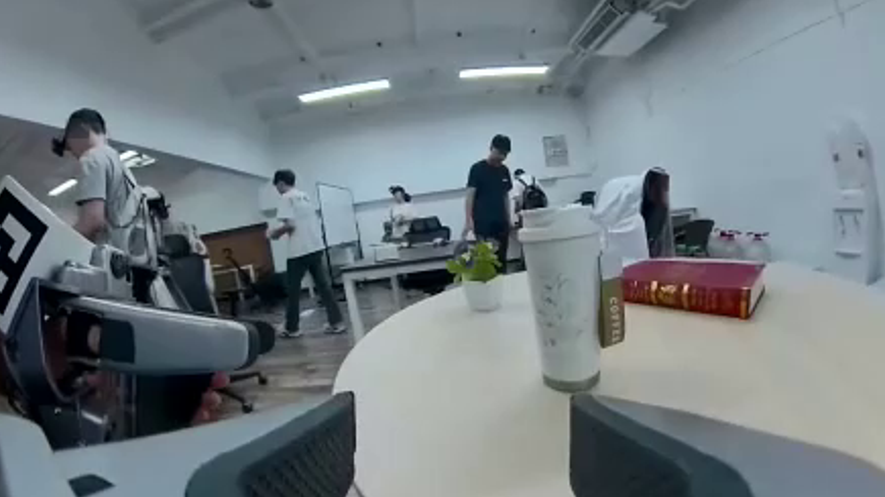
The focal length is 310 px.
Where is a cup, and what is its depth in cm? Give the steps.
Pixel: (562, 296)
Opposite edges: (532, 304), (598, 293)
Apparent span = √((598 - 532)² + (304 - 293)²) = 67 px
Physical span ≈ 6.9 cm
Distance = focal length × physical span / apparent span = 310 × 6.9 / 67 = 31.9 cm
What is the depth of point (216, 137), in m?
3.674
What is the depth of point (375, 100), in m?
5.059
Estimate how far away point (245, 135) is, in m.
4.366
